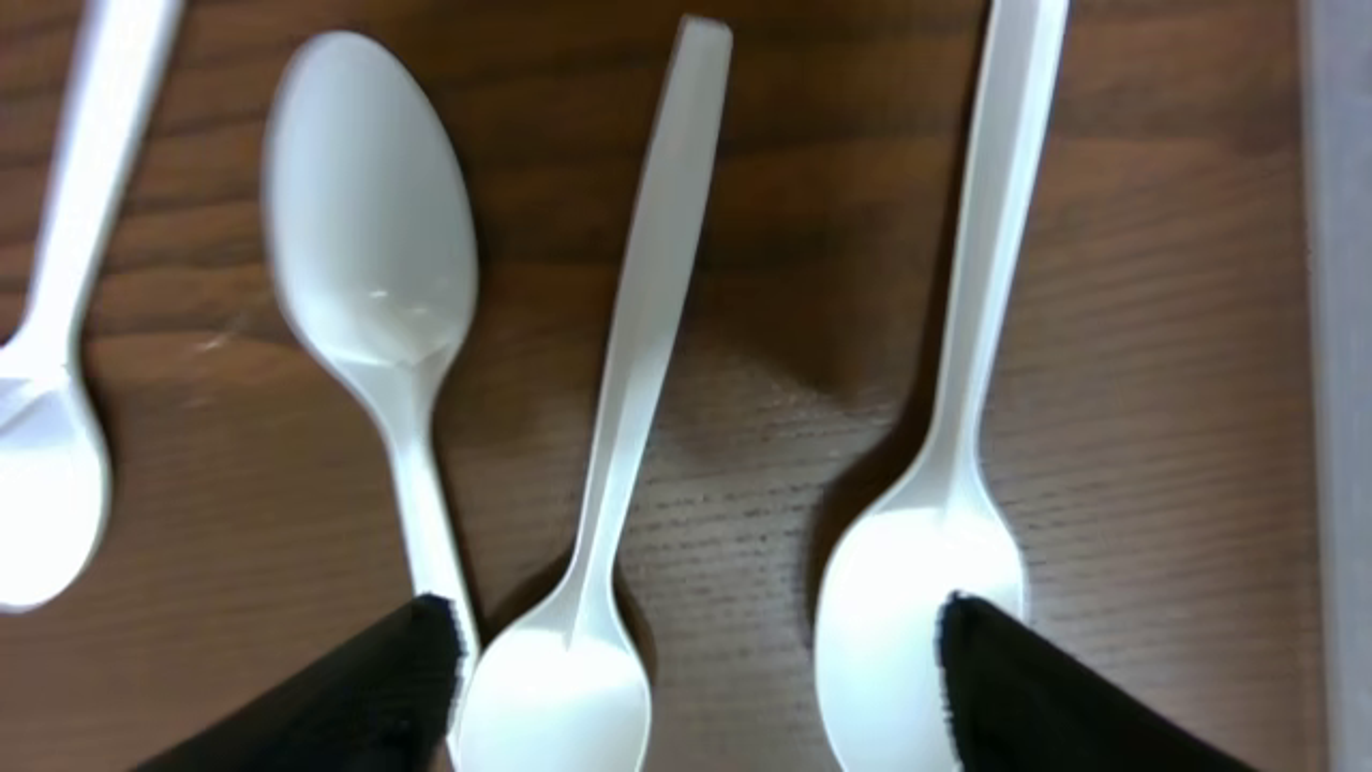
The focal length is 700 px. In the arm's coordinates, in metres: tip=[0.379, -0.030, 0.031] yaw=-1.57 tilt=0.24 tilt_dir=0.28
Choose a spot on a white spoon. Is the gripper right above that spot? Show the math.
White spoon: at (54, 457)
Where the gripper would land: (700, 512)
Error right in the image ≈ -0.128 m
Error up in the image ≈ 0.009 m
Image right, in the arm's axes = (cos(yaw), sin(yaw)) = (cos(-1.57), sin(-1.57)) = (0.001, -1.000)
Image up, in the arm's axes = (-sin(yaw), cos(yaw)) = (1.000, 0.001)
Move = error right × image right + error up × image up = -0.128 × (0.001, -1.000) + 0.009 × (1.000, 0.001) = (0.009, 0.128) m
New position = tip + move = (0.379, -0.030) + (0.009, 0.128) = (0.388, 0.098) m
Distance to move = √(0.009² + 0.128²) = 0.128 m
Lined up (within 0.02 m)? 0.128 ≥ 0.02, so no
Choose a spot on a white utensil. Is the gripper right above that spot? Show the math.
White utensil: at (365, 194)
Where the gripper would land: (700, 512)
Error right in the image ≈ -0.059 m
Error up in the image ≈ 0.060 m
Image right, in the arm's axes = (cos(yaw), sin(yaw)) = (cos(-1.57), sin(-1.57)) = (0.001, -1.000)
Image up, in the arm's axes = (-sin(yaw), cos(yaw)) = (1.000, 0.001)
Move = error right × image right + error up × image up = -0.059 × (0.001, -1.000) + 0.060 × (1.000, 0.001) = (0.060, 0.059) m
New position = tip + move = (0.379, -0.030) + (0.060, 0.059) = (0.439, 0.029) m
Distance to move = √(0.060² + 0.059²) = 0.084 m
Lined up (within 0.02 m)? 0.084 ≥ 0.02, so no
